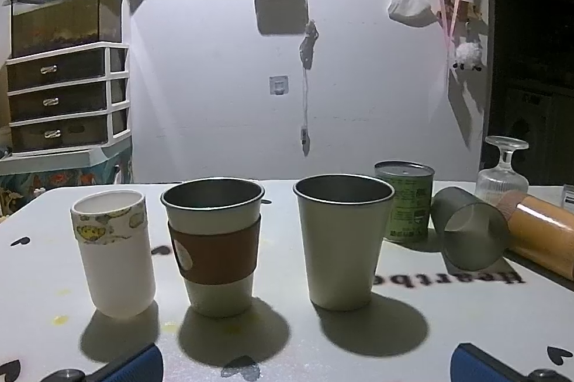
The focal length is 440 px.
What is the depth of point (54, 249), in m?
0.492
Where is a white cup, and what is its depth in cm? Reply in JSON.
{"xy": [115, 254], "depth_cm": 32.5}
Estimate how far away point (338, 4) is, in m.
1.160
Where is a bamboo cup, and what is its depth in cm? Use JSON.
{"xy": [550, 235], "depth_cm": 42.1}
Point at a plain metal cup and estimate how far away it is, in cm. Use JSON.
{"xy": [343, 243], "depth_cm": 34.7}
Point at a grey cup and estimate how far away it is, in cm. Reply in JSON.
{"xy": [472, 235], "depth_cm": 44.1}
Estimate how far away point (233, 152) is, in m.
1.339
